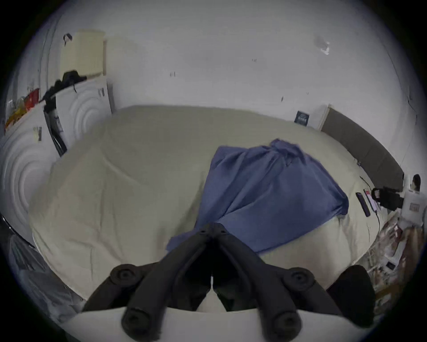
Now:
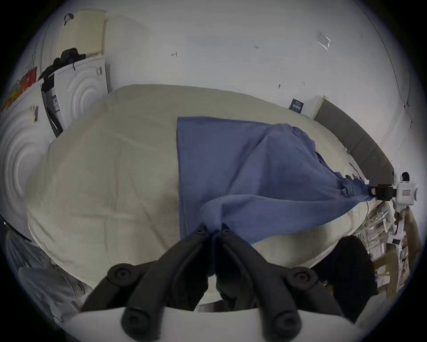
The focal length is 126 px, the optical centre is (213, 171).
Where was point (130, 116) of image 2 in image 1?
[124, 143]
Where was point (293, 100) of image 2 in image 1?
[298, 112]
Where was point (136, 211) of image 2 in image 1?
[116, 245]
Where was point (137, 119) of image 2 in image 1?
[129, 147]
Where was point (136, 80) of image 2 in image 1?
[139, 101]
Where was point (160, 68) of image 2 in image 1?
[161, 88]
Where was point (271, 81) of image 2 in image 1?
[273, 94]
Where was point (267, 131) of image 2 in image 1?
[263, 156]
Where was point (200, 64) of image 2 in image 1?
[199, 82]
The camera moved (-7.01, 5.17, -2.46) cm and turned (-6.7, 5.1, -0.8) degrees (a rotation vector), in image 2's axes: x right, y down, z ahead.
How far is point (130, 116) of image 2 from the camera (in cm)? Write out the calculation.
In image 1: (124, 143)
Lens distortion: too large to triangulate
Depth ≈ 39.4 cm
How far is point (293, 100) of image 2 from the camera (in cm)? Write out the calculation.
In image 1: (298, 112)
Lens distortion: too large to triangulate
Depth ≈ 103.8 cm
